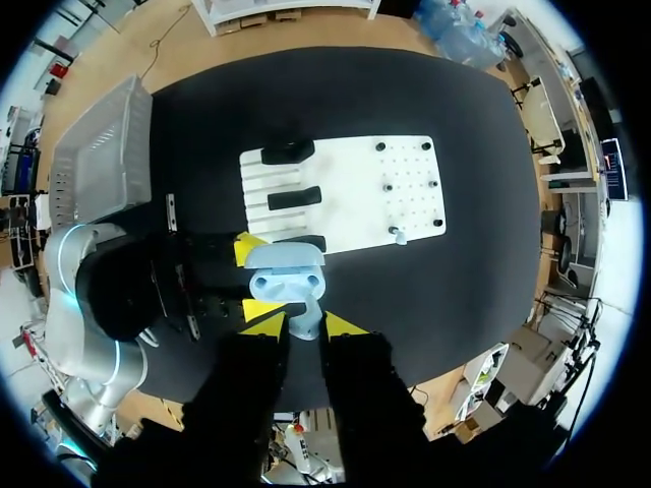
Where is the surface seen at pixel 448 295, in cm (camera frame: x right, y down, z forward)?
(24.0, 10.3, 31.7)

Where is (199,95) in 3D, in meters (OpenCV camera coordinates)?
(-0.187, -0.237, 0.263)

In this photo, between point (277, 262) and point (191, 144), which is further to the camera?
point (191, 144)

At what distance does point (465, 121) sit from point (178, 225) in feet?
1.743

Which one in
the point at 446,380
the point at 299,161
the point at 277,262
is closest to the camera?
the point at 277,262

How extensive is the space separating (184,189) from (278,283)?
0.247 meters

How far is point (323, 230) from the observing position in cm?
29.0

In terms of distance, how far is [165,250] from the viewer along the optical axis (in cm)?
13.9

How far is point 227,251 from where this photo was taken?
14.5cm

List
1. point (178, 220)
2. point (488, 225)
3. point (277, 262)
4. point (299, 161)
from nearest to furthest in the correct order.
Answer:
point (277, 262)
point (299, 161)
point (178, 220)
point (488, 225)

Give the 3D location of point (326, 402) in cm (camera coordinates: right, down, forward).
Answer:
(2.6, 32.3, 33.0)

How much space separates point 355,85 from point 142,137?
358 millimetres

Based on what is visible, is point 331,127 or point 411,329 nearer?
point 331,127

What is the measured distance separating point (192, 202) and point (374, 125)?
0.295 meters

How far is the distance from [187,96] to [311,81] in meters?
0.212

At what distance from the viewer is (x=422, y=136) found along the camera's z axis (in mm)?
281

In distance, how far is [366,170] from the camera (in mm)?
283

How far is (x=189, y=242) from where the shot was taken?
146mm

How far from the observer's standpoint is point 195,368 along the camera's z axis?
1.010 ft

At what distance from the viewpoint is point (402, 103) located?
27.8 centimetres

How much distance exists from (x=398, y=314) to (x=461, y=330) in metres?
0.174

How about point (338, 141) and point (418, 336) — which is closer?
point (338, 141)

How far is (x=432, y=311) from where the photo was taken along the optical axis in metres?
0.319
